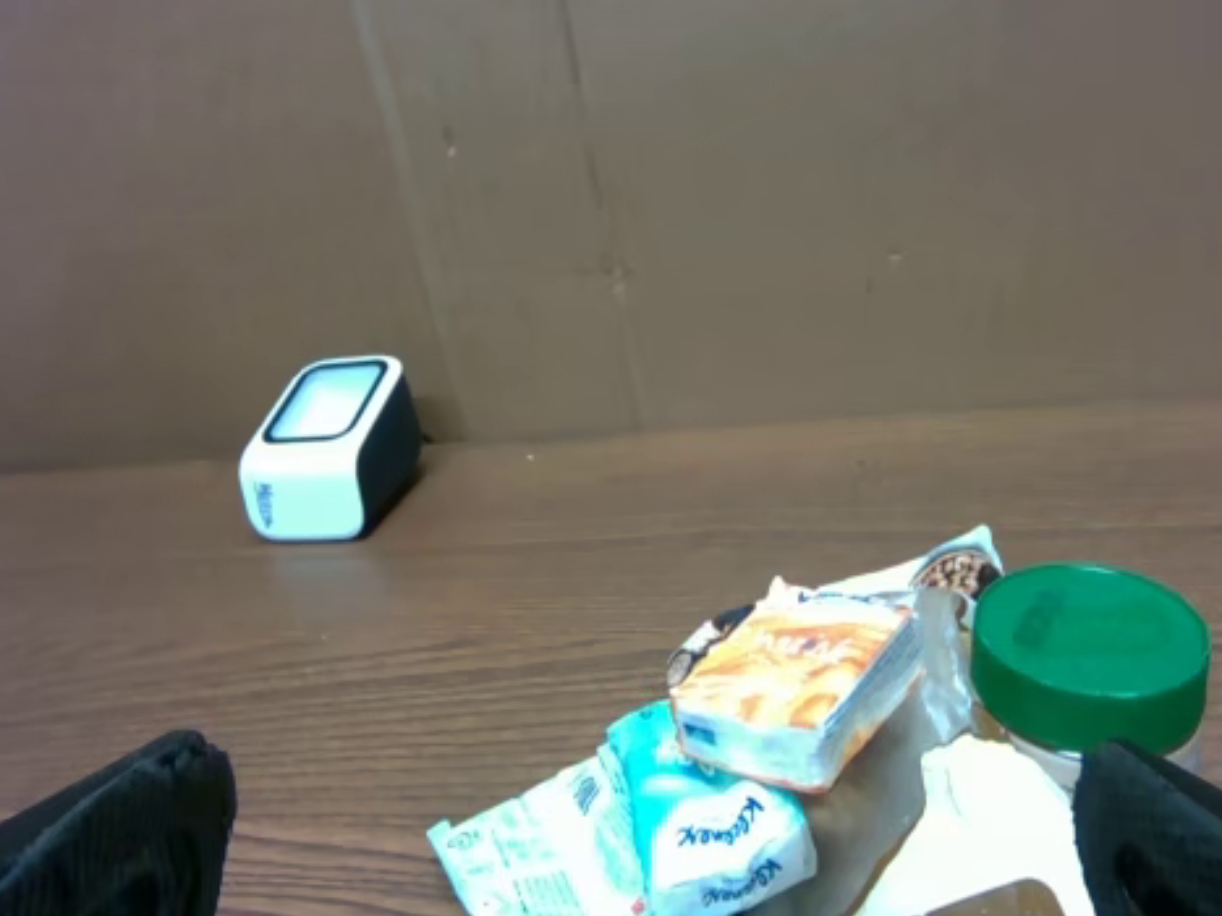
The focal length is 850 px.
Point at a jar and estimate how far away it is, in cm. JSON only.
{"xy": [1092, 645], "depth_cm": 24.5}
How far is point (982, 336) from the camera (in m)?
0.575
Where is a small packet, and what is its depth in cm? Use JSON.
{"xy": [720, 836], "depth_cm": 23.5}
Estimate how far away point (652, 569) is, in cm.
47.2
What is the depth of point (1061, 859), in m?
0.215
